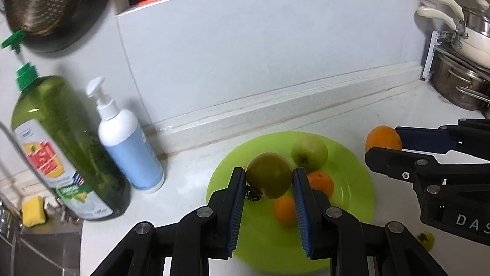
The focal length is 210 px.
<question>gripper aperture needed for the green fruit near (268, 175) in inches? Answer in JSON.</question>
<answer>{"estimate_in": 1.1}</answer>
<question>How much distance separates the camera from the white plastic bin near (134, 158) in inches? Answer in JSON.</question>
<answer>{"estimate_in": null}</answer>
